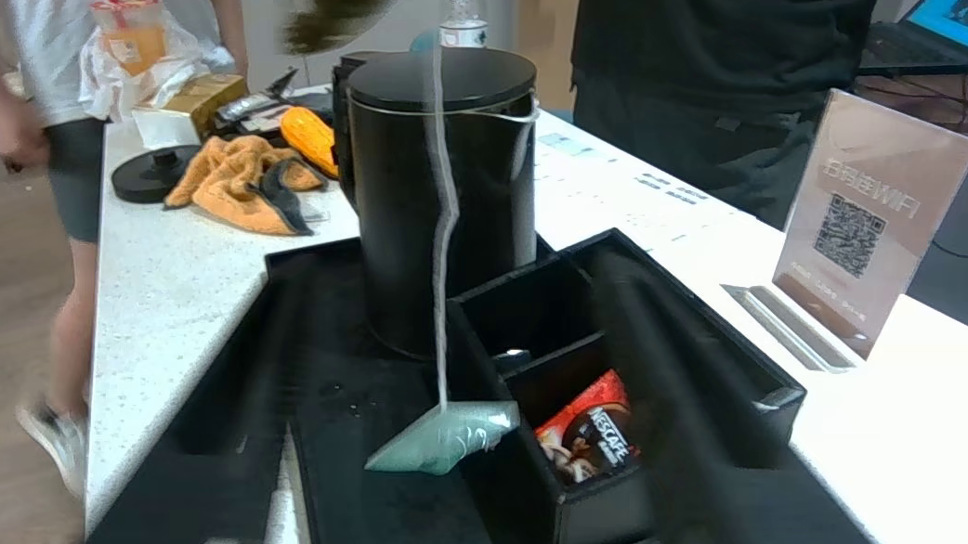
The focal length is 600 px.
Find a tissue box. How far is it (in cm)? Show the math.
Location: (173, 123)
Opposite edges: (142, 139), (245, 84)
Size in pixels = √((245 - 142)² + (139 - 84)²) = 117 px
Physical size ≈ 16.8 cm
Depth = focal length × physical size / size in pixels = 600 × 16.8 / 117 = 86.2 cm
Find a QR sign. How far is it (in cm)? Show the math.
Location: (855, 226)
Opposite edges: (833, 262), (862, 208)
Size in pixels = √((862 - 833)² + (262 - 208)²) = 61 px
Physical size ≈ 4.0 cm
Depth = focal length × physical size / size in pixels = 600 × 4.0 / 61 = 39.3 cm
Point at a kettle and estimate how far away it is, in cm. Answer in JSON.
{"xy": [487, 76], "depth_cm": 36.1}
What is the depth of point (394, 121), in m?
0.34
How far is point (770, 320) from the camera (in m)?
0.44
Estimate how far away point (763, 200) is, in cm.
76.4
